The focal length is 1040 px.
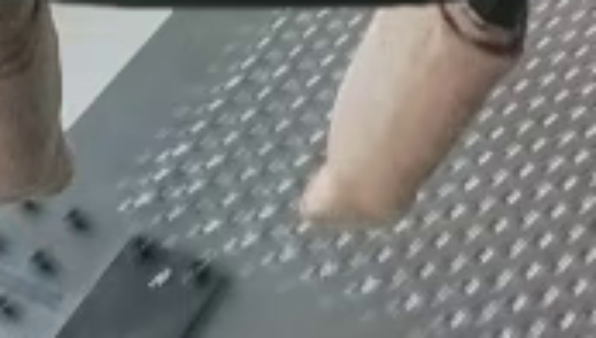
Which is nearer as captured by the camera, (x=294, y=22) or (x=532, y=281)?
(x=532, y=281)

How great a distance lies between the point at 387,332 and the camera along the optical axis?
0.46 m

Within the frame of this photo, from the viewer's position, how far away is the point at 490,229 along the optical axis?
19.94 inches

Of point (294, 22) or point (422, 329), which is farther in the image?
point (294, 22)

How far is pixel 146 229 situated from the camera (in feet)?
1.65

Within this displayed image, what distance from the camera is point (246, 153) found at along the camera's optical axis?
0.54 meters

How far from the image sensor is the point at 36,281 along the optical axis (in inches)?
18.99

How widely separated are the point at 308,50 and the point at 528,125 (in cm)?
12.7

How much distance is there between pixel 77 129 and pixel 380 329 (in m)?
0.20

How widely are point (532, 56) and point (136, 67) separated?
0.22m

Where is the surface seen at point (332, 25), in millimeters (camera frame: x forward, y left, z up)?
(613, -20, 83)

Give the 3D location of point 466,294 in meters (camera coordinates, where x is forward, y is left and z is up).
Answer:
(0.478, -0.072, -0.054)

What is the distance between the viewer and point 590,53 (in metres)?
0.59

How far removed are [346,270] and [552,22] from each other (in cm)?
21.6

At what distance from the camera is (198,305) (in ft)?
1.54

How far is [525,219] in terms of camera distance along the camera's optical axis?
51.1cm

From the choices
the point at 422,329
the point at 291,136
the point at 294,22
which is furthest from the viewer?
the point at 294,22

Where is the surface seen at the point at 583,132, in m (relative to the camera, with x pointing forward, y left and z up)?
(0.548, -0.140, 0.019)

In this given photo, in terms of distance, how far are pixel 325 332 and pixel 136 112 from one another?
0.17 meters

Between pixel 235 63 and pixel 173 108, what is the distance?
1.94 inches

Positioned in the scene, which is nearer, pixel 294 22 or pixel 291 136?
pixel 291 136

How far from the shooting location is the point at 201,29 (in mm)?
614

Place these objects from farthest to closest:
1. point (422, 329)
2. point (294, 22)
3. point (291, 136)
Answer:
point (294, 22)
point (291, 136)
point (422, 329)
